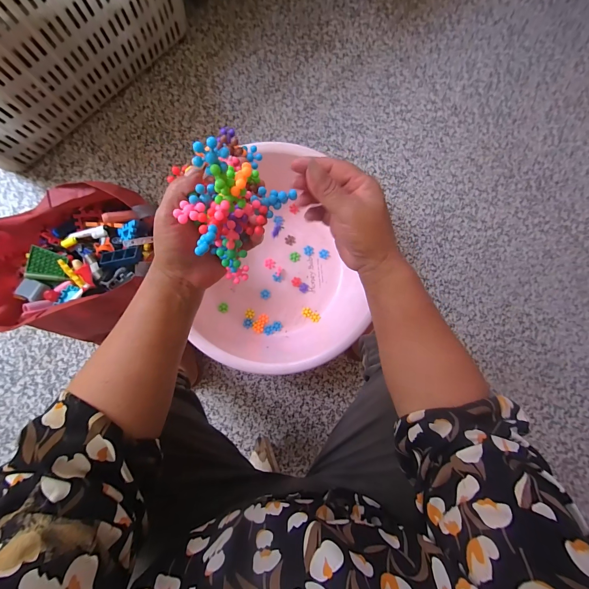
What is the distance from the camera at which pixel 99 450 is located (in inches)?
9.32

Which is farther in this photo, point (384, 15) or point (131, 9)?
point (384, 15)

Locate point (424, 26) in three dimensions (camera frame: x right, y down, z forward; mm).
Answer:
(394, -811, 857)

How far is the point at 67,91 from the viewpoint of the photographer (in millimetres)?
634

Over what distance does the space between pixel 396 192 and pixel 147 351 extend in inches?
30.52

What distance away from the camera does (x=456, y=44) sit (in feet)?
2.843

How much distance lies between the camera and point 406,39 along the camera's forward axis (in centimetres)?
85.0

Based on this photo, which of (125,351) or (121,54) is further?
(121,54)

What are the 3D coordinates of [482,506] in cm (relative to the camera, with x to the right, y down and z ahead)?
(13.4, 15.1, 20.2)

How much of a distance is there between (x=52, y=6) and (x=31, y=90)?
16.3 cm

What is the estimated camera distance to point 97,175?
75.4 centimetres

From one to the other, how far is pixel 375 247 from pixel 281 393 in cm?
60.5

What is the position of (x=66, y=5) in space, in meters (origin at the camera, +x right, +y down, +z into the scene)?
(-0.415, -0.526, 0.514)

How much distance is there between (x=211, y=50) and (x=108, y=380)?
93.1 cm

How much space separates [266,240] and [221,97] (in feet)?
1.378

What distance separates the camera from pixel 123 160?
76.5 cm

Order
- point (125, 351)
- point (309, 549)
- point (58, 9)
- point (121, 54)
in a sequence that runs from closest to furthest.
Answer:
1. point (309, 549)
2. point (125, 351)
3. point (58, 9)
4. point (121, 54)

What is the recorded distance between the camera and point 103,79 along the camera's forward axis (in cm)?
67.7

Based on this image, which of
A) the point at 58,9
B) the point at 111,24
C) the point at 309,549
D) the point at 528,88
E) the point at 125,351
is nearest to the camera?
the point at 309,549

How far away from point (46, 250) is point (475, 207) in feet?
3.518

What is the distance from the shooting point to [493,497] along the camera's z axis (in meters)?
0.205

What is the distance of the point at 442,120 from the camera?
85.2 cm
